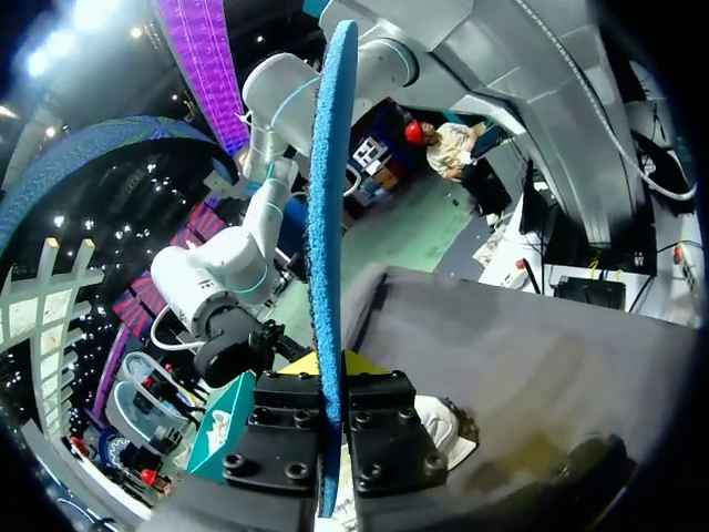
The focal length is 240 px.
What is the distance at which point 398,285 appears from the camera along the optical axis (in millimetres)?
667

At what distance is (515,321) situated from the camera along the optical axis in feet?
0.91

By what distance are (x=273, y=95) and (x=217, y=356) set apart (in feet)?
1.19

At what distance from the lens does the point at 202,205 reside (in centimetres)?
582.6

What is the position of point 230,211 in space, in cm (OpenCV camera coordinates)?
(-334.9, -158.9, 620.9)

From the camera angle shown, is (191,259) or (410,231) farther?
(410,231)

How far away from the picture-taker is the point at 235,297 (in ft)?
1.09

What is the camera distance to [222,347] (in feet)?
0.78

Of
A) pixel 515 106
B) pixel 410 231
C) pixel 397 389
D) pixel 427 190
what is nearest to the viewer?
pixel 397 389

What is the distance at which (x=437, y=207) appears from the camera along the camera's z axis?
112.40 inches

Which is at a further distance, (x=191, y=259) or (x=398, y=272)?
(x=398, y=272)

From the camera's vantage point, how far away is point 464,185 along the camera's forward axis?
1630 millimetres

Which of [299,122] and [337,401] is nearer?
[337,401]

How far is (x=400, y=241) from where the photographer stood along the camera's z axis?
3091mm

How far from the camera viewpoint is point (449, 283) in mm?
483

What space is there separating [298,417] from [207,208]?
23.967ft

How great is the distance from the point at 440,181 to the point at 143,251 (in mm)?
7659

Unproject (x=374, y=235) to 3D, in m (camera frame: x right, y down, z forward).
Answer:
(0.538, -0.531, 4.161)

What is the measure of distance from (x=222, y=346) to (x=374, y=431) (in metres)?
0.24

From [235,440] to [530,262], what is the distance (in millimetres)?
913

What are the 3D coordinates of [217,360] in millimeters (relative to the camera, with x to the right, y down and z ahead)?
(-145, 109, 224)

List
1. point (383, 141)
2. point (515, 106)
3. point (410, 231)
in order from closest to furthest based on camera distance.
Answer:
1. point (515, 106)
2. point (410, 231)
3. point (383, 141)

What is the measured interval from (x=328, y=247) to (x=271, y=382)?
0.06 meters
